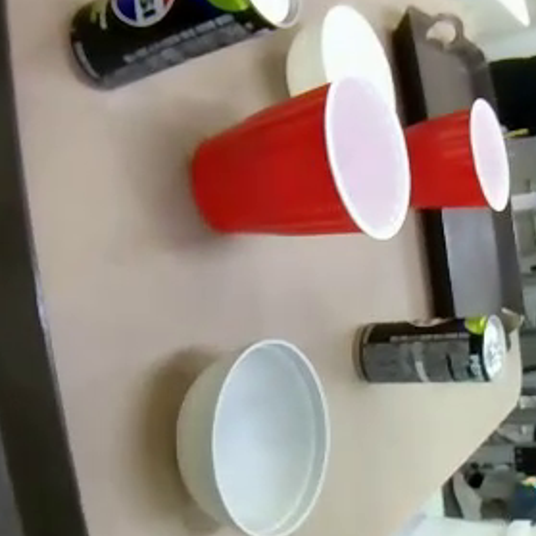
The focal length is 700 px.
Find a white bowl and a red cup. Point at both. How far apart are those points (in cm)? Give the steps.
White bowl: pixel (254, 415), depth ≈ 44.7 cm
Red cup: pixel (314, 166), depth ≈ 34.5 cm
Difference in the image plane ≈ 13.7 cm
Depth difference = 44.7 - 34.5 = 10.2 cm
Total distance = √(difference in the image plane² + depth difference²) = √(13.7² + 10.2²) = 17.1 cm
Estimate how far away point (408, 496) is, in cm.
67.3
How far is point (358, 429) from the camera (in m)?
0.59
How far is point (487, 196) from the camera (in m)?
0.56
